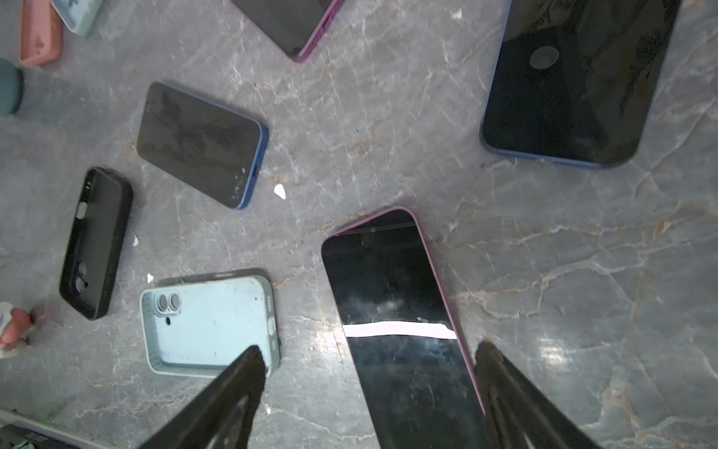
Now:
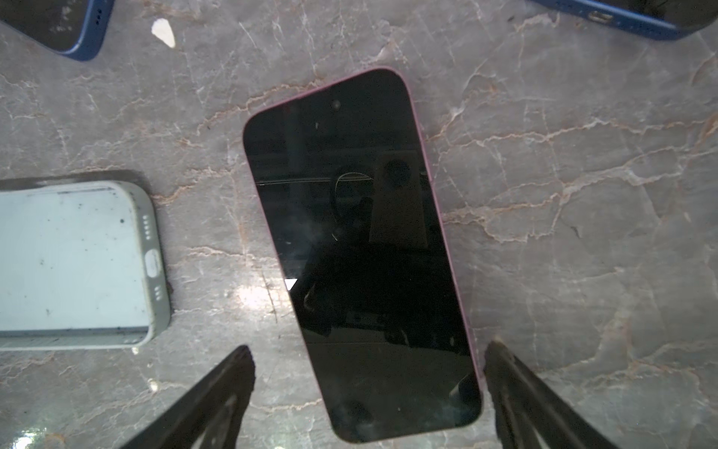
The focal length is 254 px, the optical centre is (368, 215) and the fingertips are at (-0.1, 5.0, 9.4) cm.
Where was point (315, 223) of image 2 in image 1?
[364, 303]
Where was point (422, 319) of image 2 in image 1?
[441, 376]
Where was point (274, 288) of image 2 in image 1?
[341, 345]
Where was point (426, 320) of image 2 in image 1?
[444, 377]
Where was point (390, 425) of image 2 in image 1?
out of view
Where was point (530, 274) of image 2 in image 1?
[526, 344]
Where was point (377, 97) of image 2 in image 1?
[397, 225]
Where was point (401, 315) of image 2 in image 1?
[426, 372]
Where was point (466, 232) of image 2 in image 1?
[470, 310]
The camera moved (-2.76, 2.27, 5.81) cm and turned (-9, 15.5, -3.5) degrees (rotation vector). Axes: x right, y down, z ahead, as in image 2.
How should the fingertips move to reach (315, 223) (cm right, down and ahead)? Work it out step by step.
Same point in image 1: (364, 303)
Lens distortion: small, but non-square pixels can throw off triangulation
Depth ≈ 10.7 cm
Right of the camera = (x - centre x) × depth / focal length = (315 - 368) × 10.7 / 254 = -2.2 cm
Down from the camera = (y - centre y) × depth / focal length = (223 - 215) × 10.7 / 254 = 0.3 cm
From the fingertips = (right, down, depth) - fingertips = (-2.2, 0.3, 10.7) - (-0.1, 5.0, 9.4) = (-2.1, -4.7, 1.3) cm
If I closed now, would that point be between the fingertips? no
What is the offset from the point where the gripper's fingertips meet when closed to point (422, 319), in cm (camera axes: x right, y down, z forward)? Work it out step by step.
Same point in image 1: (441, 376)
Lens distortion: small
Corrected for the turn = (441, 376) rotated by (9, -15.5, 3.5) degrees = (360, 322)
Shift in x = 360 - 422 = -62 px
Pixels from centre = 360 - 368 = -8 px
Depth = (focal length × move right - pixels from centre × move ahead) / shift = (254 × (-2.76) - (-8) × 5.81) / (-62) = (-701.04 - (-46.48)) / (-62) = -654.56 / (-62) = 10.6 cm
Right of the camera ≈ 2.2 cm
Down from the camera ≈ 4.0 cm
From the fingertips = (right, down, depth) - fingertips = (2.2, 4.0, 10.6) - (-0.1, 5.0, 9.4) = (2.3, -1.0, 1.2) cm
If I closed now, would that point be between the fingertips? maybe
